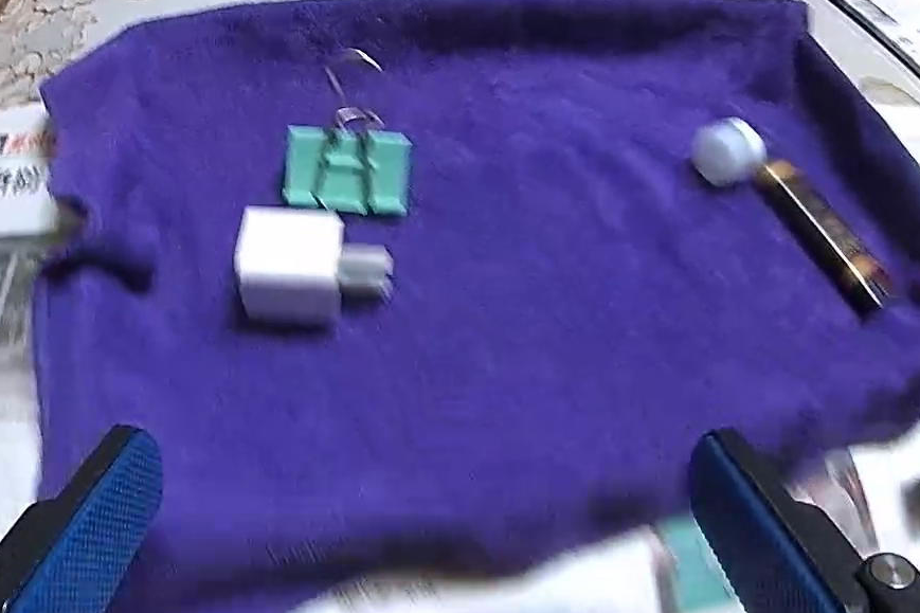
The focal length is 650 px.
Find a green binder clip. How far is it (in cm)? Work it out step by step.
Pixel: (356, 166)
Opposite edges: (288, 136), (410, 146)
Apparent span = √((410 - 288)² + (146 - 136)²) = 122 px
True span ≈ 4.3 cm
Depth = focal length · true span / apparent span = 650 · 4.3 / 122 = 22.9 cm
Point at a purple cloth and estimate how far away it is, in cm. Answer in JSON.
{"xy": [584, 309], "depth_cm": 21.2}
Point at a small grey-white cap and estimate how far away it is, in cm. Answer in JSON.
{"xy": [726, 147], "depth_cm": 24.1}
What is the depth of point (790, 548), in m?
0.071
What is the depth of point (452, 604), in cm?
15.6
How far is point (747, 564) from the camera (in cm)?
8.1
